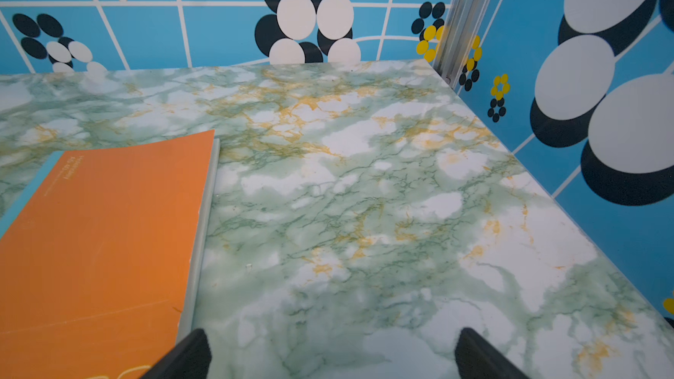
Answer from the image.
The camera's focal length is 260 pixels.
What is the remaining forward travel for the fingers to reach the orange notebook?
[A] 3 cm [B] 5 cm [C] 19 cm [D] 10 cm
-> B
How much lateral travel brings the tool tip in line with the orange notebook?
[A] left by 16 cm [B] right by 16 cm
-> A
